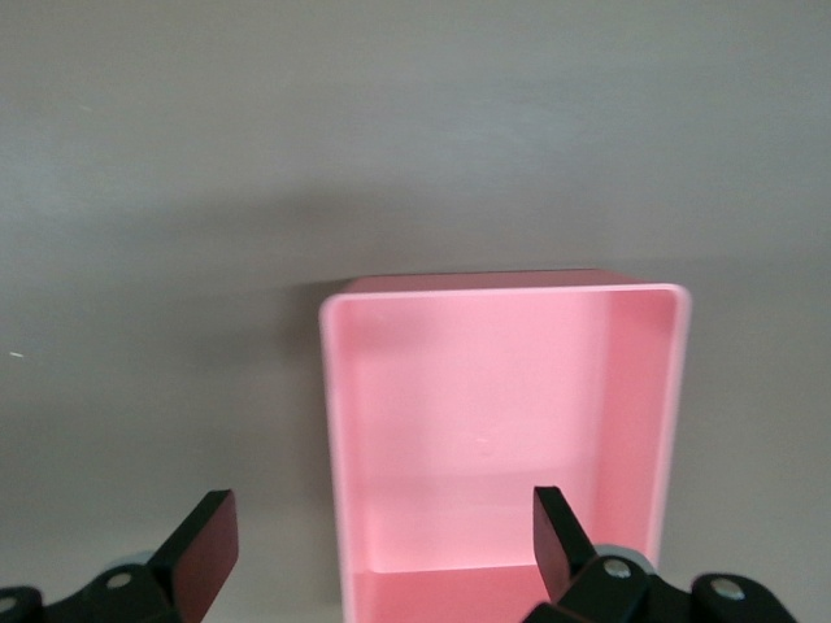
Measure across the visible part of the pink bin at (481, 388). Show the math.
True span ≈ 24.8 cm
Edges: (331, 452), (671, 442)
Span in the image = √((671 - 331)² + (452 - 442)²) = 340 px
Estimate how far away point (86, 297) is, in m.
0.412
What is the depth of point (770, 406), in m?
0.468
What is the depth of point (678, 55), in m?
0.382
